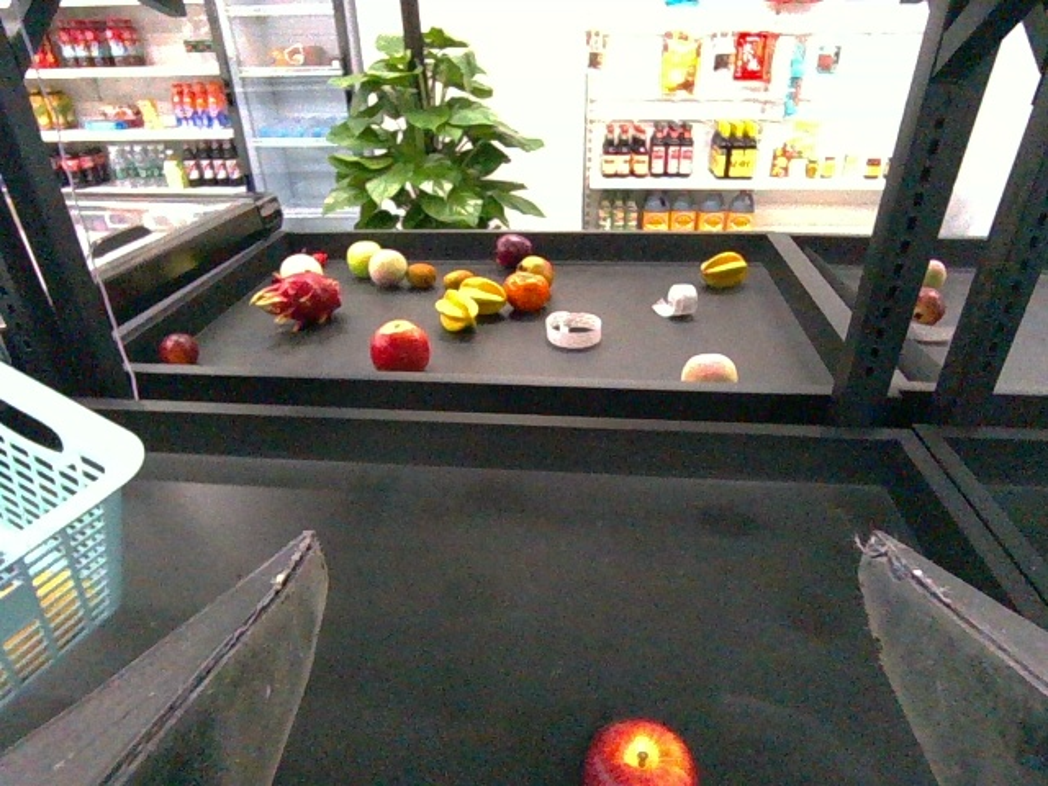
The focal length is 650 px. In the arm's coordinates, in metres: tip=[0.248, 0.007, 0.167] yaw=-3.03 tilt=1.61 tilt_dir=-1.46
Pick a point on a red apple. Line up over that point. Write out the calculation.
Red apple: pixel (639, 758)
Where the gripper would land: below the picture
Offset right in the picture ≈ 0.059 m
Offset up in the picture ≈ 0.198 m
Picture right, in the arm's axes = (cos(yaw), sin(yaw)) = (cos(-3.03), sin(-3.03)) = (-0.994, -0.111)
Picture up, in the arm's axes = (-sin(yaw), cos(yaw)) = (0.111, -0.994)
Move = offset right · picture right + offset up · picture up = 0.059 · (-0.994, -0.111) + 0.198 · (0.111, -0.994) = (-0.037, -0.203) m
Goal = tip + move = (0.248, 0.007) + (-0.037, -0.203) = (0.211, -0.196) m
Length of the move = √((-0.037)² + (-0.203)²) = 0.206 m
Lined up already (within 0.02 m)? 0.206 ≥ 0.02, so no
